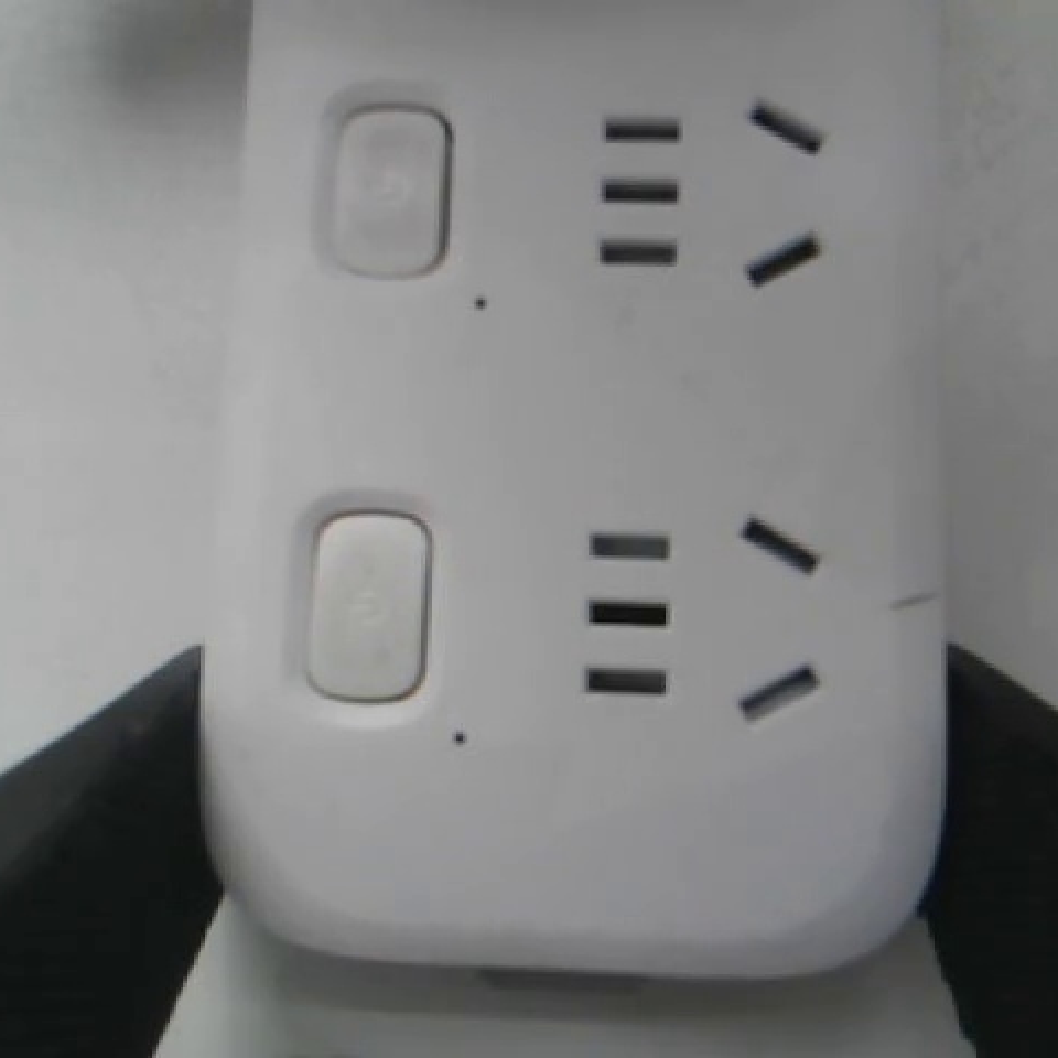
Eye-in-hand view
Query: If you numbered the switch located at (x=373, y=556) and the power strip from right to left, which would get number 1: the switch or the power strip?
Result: The power strip.
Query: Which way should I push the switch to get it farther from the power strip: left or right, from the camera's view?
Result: Left.
